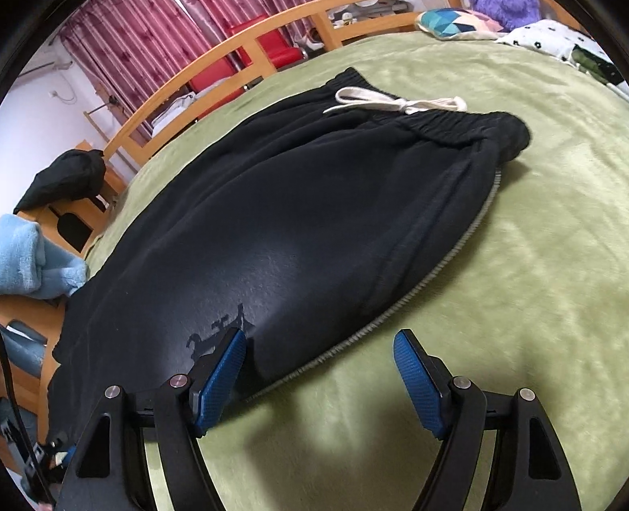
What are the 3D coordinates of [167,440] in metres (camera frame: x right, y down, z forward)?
(-0.039, 0.048, 0.043)

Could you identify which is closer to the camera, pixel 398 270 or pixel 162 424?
pixel 162 424

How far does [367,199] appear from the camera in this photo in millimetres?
167

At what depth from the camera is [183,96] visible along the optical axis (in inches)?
58.20

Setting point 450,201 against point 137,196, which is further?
point 137,196

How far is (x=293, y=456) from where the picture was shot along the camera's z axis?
9.8 cm

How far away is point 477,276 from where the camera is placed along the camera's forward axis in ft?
0.375

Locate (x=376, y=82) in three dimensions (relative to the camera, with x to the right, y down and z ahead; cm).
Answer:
(10.6, -30.8, 35.1)

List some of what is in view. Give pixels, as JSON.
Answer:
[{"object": "green blanket", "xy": [534, 274]}]

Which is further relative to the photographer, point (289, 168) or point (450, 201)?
point (289, 168)

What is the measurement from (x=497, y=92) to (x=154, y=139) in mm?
1134

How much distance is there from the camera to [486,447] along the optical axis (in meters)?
0.064

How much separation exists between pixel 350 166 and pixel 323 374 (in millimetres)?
149

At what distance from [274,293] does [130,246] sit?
14.98 inches

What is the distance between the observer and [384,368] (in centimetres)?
11.0

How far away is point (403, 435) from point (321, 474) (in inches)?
1.81

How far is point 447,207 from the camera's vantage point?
110 millimetres

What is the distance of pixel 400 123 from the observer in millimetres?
190
